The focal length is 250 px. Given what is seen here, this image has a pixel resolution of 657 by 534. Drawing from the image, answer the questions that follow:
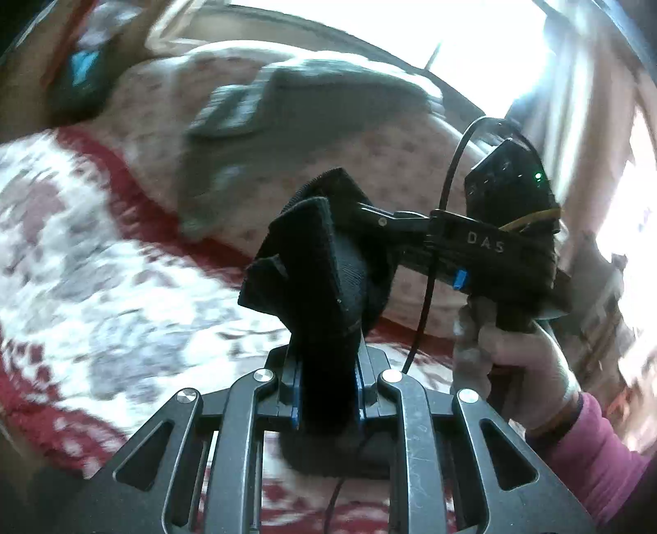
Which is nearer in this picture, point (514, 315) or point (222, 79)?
point (514, 315)

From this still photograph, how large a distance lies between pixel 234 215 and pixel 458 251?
0.478 m

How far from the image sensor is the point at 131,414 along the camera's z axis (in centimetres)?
16.3

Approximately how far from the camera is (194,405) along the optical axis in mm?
63

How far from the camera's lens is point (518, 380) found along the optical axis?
12.0 centimetres

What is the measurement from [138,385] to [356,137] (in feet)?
2.017

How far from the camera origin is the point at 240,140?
1.508 ft

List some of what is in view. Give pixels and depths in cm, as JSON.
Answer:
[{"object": "grey garment", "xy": [311, 123], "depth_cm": 49.5}, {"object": "black pants", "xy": [324, 263], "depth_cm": 7.9}]

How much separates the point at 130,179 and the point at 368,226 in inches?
21.30

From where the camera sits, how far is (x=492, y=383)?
0.421 ft

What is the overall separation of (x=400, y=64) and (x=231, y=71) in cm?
77.1

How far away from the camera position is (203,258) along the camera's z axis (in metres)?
0.442

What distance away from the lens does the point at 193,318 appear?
0.990 feet

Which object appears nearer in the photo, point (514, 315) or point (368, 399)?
point (368, 399)

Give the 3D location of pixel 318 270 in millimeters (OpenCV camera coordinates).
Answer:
(-2, 0, 80)

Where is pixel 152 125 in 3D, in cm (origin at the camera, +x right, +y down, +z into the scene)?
(-42.5, -35.4, 44.1)

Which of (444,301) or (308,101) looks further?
(444,301)

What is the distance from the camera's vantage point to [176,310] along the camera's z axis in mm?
299
